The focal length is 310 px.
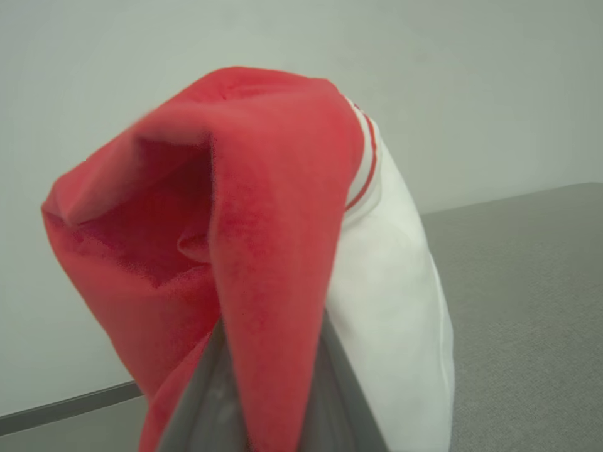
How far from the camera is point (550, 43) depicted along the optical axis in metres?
0.567

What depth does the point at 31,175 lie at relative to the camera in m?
0.407

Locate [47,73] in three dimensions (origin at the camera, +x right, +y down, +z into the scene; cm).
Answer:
(-31.4, -19.0, 36.9)

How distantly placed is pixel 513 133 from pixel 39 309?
0.937m

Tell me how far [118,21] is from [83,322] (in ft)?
1.570

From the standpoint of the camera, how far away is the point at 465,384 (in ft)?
0.851

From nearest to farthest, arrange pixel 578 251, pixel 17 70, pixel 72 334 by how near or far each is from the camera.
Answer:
pixel 17 70, pixel 578 251, pixel 72 334

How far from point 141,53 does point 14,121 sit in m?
0.187

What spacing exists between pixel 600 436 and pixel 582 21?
68.8 centimetres

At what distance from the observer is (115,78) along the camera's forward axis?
396 millimetres

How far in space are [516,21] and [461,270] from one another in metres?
0.438

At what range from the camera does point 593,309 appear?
34.1 centimetres

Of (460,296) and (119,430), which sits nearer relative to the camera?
(460,296)

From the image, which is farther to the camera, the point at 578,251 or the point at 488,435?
the point at 578,251

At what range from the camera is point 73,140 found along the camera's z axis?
40.8cm

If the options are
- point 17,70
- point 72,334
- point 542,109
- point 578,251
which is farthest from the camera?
point 542,109

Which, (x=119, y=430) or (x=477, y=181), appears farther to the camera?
(x=477, y=181)

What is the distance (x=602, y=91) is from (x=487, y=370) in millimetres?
723

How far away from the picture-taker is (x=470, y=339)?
0.988ft

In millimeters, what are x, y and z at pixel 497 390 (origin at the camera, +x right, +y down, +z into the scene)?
(168, 140, 256)

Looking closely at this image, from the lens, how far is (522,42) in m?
0.549

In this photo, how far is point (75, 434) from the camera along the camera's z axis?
0.525 metres

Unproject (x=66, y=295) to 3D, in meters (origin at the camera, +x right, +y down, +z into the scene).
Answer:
(-0.399, 0.118, 0.490)
